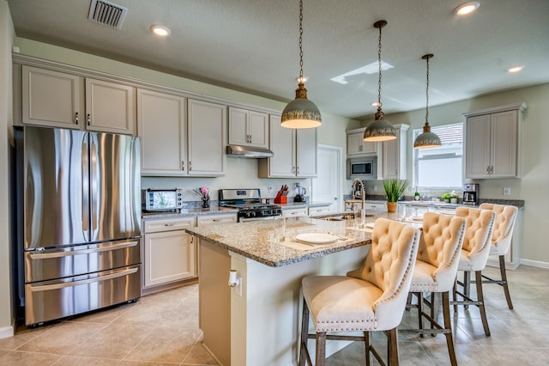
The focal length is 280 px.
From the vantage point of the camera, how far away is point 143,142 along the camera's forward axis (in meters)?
3.22

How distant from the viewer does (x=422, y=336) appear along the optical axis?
2.26 meters

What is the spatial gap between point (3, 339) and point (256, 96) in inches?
162

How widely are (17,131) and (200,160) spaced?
1.81 metres

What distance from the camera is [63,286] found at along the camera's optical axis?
242 centimetres

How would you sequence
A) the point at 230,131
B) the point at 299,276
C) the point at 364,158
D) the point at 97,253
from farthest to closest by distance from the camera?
the point at 364,158 > the point at 230,131 > the point at 97,253 > the point at 299,276

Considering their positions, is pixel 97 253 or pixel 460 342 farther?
pixel 97 253

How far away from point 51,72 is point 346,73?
10.7 feet

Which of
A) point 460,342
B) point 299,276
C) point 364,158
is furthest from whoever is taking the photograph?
point 364,158

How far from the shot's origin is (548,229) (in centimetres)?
402

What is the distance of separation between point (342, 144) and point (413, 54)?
2.99 m

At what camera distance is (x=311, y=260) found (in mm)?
1854

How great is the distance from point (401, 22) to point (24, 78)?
3466 millimetres

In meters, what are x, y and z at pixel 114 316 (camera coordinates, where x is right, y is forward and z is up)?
(-1.51, 2.61, -1.26)

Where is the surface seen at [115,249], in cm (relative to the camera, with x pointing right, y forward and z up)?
(-155, 269, -65)

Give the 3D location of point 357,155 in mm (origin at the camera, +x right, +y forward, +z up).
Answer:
(1773, 5918, 597)

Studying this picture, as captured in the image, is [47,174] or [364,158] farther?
[364,158]

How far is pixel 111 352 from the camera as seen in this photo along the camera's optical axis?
2.05 m

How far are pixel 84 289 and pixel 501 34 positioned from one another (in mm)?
4601

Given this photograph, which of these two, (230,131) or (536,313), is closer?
(536,313)

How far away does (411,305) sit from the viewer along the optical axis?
2.37 meters

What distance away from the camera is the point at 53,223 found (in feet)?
7.78

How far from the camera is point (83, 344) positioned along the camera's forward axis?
2162 millimetres
